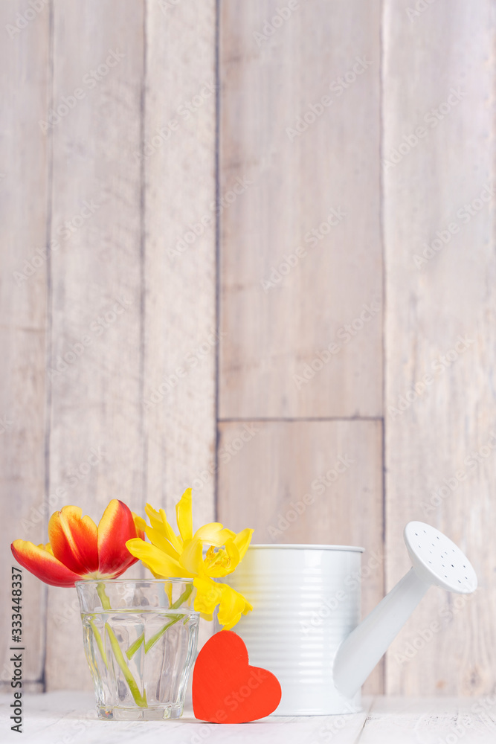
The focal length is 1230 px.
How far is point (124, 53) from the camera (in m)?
1.033
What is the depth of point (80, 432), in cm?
99.7
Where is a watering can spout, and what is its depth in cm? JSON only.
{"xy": [402, 603], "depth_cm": 79.5}
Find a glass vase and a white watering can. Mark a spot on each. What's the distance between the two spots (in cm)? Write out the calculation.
Glass vase: pixel (138, 644), depth: about 78.1 cm
White watering can: pixel (329, 613), depth: about 81.5 cm
Offset across the image: about 12.4 cm
Depth offset = 81.5 - 78.1 = 3.4 cm
Distance = sqrt(offset across the image^2 + depth offset^2) = sqrt(12.4^2 + 3.4^2) = 12.9 cm
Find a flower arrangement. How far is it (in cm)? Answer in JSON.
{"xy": [165, 564], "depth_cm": 79.9}
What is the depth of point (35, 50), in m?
1.044
